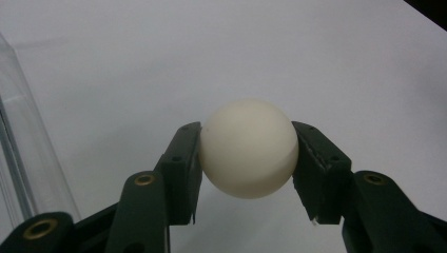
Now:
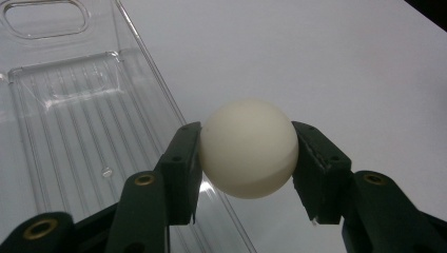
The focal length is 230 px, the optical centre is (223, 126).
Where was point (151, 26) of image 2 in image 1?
[65, 12]
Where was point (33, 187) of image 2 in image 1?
out of view
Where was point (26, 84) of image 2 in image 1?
out of view
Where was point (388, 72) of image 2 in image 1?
[359, 60]
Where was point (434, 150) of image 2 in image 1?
[411, 149]
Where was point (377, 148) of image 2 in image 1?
[347, 151]
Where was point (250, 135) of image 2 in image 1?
moved
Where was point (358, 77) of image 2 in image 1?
[326, 67]
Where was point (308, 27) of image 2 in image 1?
[269, 11]
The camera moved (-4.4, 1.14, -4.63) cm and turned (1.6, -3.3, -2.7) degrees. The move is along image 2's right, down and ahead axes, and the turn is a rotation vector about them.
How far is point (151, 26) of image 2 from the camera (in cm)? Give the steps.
Match in image 1: (65, 12)
Lens distortion: small
With the camera's turn undone = (65, 12) rotated by (-1.6, 3.3, 2.7) degrees = (91, 17)
Disparity in x = 91 − 151 = -60 px
Pixels from centre = 91 − 223 = -132 px
Depth = (focal length × move right − pixels from centre × move ahead) ÷ disparity = (230 × (-4.4) − (-132) × (-4.63)) ÷ (-60) = (-1012 − 611.16) ÷ (-60) = -1623.16 ÷ (-60) = 27.1 cm
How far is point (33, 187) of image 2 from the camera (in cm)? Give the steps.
Match in image 1: out of view, so can't triangulate
Depth by eye ≈ 15.9 cm
